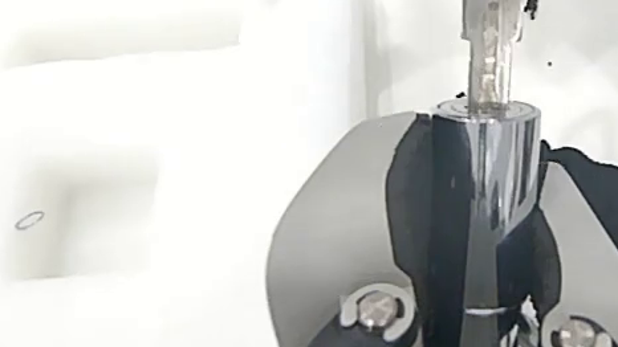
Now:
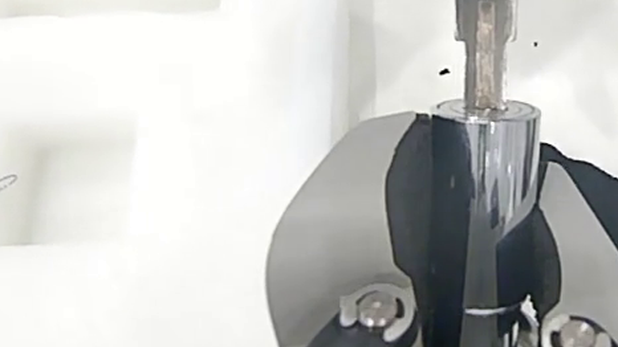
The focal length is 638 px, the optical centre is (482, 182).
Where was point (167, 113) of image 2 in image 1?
[189, 144]
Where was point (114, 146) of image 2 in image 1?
[138, 180]
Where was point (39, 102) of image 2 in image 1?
[65, 141]
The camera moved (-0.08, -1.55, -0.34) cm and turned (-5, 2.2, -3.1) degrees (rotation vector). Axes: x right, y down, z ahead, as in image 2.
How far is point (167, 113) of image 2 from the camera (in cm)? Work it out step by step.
In image 1: (189, 144)
Lens distortion: small
With the camera's turn undone = (189, 144) rotated by (5, -2.2, 3.1) degrees = (160, 69)
Parallax in y = 69 - 113 = -44 px
Pixels from centre = 69 - 182 = -113 px
Depth = (focal length * move down - pixels from centre * move ahead) / parallax = (638 * (-1.55) - (-113) * (-0.34)) / (-44) = (-988.9 - 38.42) / (-44) = -1027.32 / (-44) = 23.3 cm
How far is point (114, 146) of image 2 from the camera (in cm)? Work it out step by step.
In image 1: (138, 180)
Lens distortion: too large to triangulate
Depth ≈ 23.8 cm
